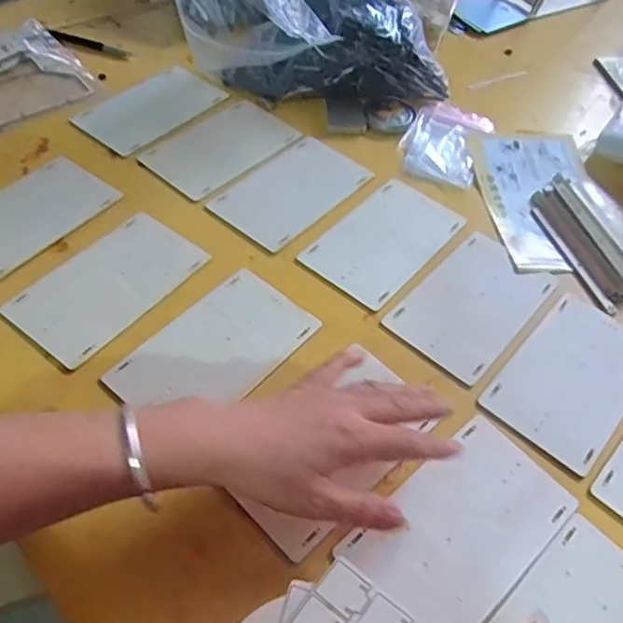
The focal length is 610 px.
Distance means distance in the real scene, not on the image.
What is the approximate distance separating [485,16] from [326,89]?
1.202 feet

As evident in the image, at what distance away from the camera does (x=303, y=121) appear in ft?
2.474

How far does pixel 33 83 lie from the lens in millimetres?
768

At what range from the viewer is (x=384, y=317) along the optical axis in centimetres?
56.4

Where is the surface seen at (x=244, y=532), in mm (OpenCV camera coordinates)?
(-46, 152, 418)

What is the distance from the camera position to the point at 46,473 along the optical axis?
0.329 m

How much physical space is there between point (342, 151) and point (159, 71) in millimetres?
289

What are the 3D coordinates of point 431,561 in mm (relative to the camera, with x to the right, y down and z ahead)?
(85, 177, 429)

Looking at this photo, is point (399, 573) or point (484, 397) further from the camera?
point (484, 397)

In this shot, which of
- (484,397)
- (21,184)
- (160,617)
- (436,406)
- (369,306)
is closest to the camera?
(160,617)

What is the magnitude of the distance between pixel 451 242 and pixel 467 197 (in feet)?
0.270

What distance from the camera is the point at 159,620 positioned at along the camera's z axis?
396 millimetres

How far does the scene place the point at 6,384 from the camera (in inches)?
19.57

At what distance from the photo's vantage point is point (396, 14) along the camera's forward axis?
73.8 centimetres

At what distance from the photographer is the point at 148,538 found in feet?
1.400

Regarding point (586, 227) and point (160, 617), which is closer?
point (160, 617)

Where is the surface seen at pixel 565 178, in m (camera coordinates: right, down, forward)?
(0.294, -0.154, 0.702)

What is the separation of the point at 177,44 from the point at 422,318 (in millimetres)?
568

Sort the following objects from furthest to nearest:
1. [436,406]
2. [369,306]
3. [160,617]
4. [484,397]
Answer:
[369,306] → [484,397] → [436,406] → [160,617]

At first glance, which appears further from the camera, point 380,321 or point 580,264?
point 580,264

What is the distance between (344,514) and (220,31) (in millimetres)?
651

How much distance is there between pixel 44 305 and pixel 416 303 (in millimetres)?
340

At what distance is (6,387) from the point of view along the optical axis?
49.6 centimetres
